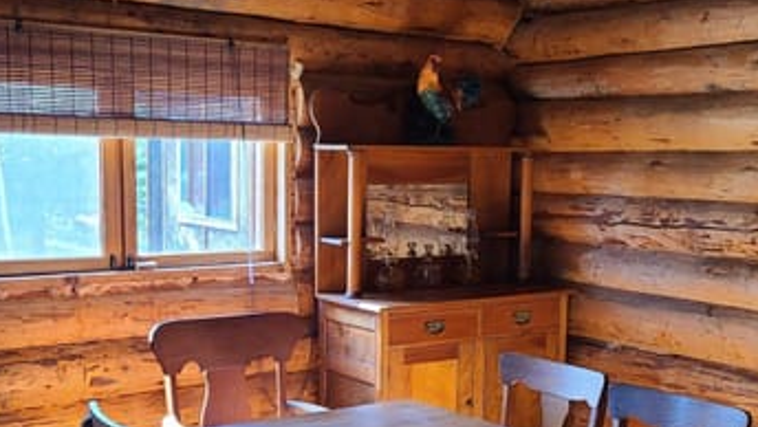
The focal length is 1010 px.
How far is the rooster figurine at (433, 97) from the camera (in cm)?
442.6
